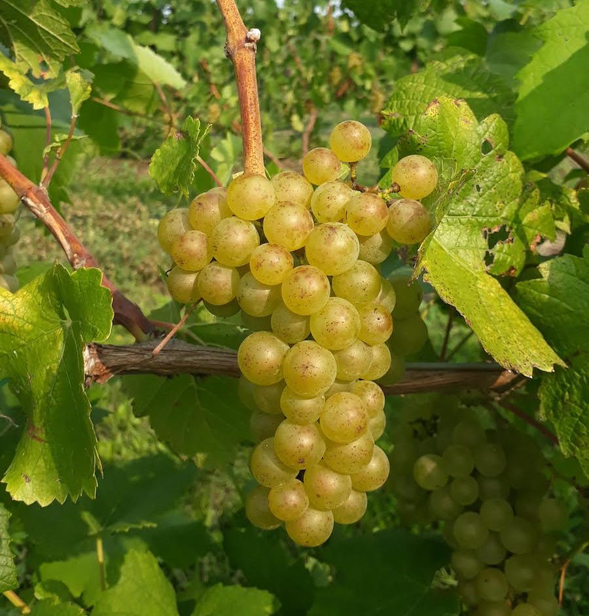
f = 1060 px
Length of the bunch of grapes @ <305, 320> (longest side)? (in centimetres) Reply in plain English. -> Best guess, 11.7 cm.
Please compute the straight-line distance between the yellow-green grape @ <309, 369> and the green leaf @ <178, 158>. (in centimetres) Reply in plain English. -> Straight line: 8.6 cm.
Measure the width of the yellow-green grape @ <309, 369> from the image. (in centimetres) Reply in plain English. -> Roughly 1.7 cm.
